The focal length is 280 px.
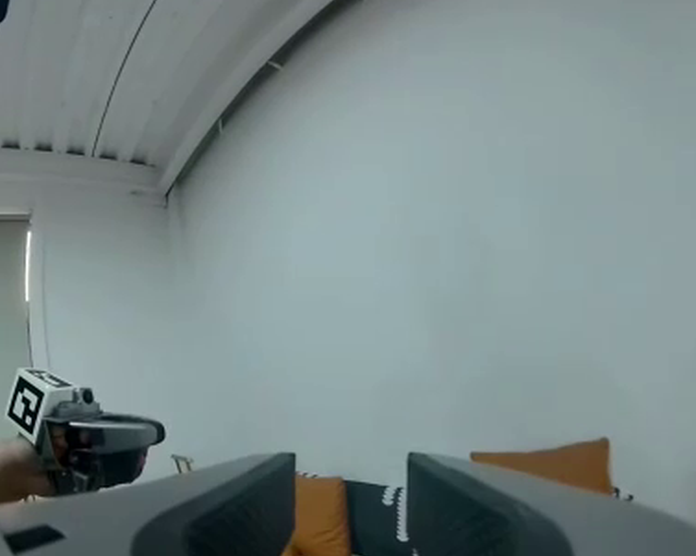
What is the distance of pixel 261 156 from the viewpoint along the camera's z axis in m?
1.405

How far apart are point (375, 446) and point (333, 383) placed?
0.949 feet

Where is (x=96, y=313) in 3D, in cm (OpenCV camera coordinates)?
(-151.5, 16.1, 134.6)

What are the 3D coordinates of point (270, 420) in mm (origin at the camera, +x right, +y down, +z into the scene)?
(-390, 695, 1237)

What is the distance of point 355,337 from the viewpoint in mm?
987

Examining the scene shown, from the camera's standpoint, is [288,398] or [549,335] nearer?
[549,335]

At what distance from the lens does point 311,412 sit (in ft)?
3.561

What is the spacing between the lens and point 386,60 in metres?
0.999

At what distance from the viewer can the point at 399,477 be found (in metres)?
0.831

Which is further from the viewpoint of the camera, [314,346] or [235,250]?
[235,250]

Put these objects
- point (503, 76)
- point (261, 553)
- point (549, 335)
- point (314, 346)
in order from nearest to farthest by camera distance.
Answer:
point (261, 553) < point (549, 335) < point (503, 76) < point (314, 346)

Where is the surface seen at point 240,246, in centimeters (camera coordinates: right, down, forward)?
(-57.0, -17.6, 145.0)

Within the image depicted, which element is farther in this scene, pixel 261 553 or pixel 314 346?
pixel 314 346

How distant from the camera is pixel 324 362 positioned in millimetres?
1061

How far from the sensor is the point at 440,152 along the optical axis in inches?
33.66

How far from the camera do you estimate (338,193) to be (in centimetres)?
108.3

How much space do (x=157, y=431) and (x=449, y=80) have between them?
1.182 metres

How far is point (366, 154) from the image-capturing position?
1022 mm

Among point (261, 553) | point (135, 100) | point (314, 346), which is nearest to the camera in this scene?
point (261, 553)

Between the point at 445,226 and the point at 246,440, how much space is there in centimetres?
147.8

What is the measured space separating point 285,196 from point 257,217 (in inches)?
8.33

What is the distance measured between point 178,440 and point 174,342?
2.079 feet

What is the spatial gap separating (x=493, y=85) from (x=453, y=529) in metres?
1.066
